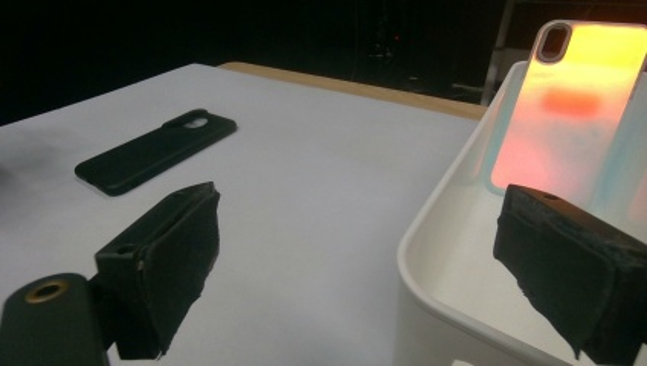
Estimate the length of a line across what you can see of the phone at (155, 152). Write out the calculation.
True span ~ 16.0 cm
Opposite edges: (90, 183), (225, 119)
Span in pixels = sqrt((225 - 90)**2 + (183 - 119)**2) = 149 px
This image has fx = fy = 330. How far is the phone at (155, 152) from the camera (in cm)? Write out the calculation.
Distance = focal length * true span / span in pixels = 330 * 16.0 / 149 = 35.4 cm
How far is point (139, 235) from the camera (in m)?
0.066
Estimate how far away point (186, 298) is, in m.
0.077
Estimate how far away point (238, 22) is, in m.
1.470
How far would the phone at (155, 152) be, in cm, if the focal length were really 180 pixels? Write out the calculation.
Distance = focal length * true span / span in pixels = 180 * 16.0 / 149 = 19.3 cm
